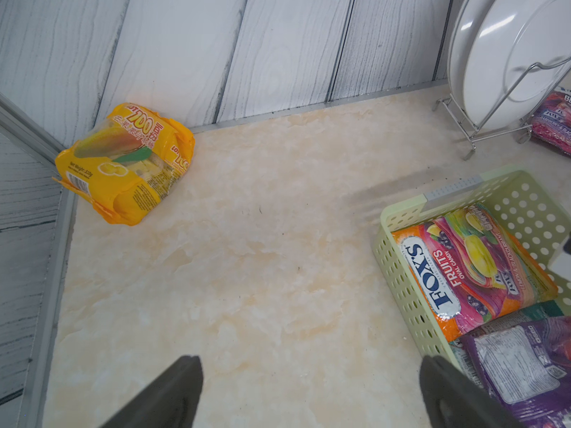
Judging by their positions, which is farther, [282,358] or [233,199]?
[233,199]

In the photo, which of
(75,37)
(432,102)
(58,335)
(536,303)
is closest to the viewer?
(536,303)

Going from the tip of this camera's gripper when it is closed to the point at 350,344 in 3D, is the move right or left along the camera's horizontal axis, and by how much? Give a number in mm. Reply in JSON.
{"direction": "right", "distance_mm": 73}

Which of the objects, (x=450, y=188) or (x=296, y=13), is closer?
(x=450, y=188)

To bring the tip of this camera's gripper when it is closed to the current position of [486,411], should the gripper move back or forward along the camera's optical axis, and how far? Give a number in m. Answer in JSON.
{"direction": "back", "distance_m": 0.036}

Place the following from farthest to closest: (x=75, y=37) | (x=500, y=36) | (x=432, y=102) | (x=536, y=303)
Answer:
(x=432, y=102) > (x=75, y=37) > (x=500, y=36) > (x=536, y=303)

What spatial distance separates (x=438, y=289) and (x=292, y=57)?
0.398m

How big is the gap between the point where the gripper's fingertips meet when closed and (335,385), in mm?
223

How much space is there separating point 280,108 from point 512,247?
432 mm

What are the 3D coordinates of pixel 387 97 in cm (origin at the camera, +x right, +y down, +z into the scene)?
(20.5, -21.6, 47.3)

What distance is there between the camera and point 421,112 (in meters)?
0.450

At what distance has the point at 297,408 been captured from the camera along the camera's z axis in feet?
0.850

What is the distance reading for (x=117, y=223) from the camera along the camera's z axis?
356 mm

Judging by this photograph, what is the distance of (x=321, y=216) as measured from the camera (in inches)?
14.35

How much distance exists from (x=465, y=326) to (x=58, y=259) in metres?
0.573

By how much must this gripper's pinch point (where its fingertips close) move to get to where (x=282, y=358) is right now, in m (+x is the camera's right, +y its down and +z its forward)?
(-0.010, 0.109, 0.190)

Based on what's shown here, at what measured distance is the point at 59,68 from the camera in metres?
0.378

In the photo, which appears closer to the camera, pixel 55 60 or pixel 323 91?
pixel 55 60

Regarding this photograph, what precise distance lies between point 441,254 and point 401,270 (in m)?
0.066

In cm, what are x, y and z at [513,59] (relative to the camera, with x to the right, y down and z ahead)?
(29.9, -19.1, 30.1)

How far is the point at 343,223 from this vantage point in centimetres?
35.8

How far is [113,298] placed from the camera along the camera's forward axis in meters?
0.334

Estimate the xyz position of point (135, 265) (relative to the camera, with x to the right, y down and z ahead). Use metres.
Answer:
(-0.210, 0.070, 0.352)

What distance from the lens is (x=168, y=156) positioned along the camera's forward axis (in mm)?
381

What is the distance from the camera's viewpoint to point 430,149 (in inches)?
16.13

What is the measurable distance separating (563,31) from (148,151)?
1.935 ft

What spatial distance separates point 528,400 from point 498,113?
356 mm
